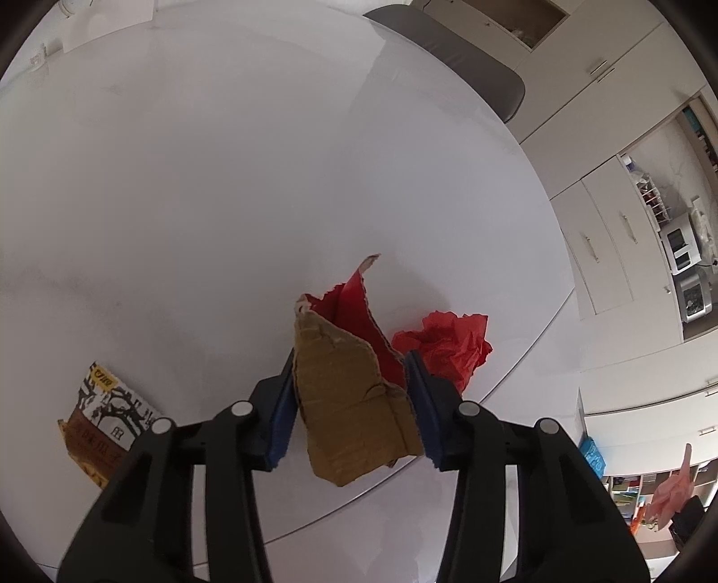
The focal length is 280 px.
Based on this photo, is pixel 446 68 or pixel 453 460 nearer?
pixel 453 460

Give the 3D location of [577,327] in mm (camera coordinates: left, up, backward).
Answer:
(-305, -48, -285)

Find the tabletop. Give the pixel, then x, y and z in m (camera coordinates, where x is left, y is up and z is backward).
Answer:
[224, 180], at (0.086, 0.075, -0.160)

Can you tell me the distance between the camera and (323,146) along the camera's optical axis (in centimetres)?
20.2

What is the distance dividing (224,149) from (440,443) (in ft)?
0.700

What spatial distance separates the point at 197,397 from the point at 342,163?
0.190m

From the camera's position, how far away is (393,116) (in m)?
0.257

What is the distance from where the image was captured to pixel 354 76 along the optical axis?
26.6 cm

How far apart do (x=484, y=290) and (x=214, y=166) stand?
23.4 cm

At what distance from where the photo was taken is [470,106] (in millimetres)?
374

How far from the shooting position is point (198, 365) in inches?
4.83

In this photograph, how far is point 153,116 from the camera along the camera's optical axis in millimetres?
150

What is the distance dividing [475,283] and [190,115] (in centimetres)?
27.9

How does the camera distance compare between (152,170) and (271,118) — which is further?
(271,118)

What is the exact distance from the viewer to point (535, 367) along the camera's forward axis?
0.220m

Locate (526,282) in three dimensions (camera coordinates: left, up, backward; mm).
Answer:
(-183, 10, -253)

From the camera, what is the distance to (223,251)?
14.6cm

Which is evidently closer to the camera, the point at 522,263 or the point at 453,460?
the point at 453,460

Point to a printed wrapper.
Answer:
(103, 421)
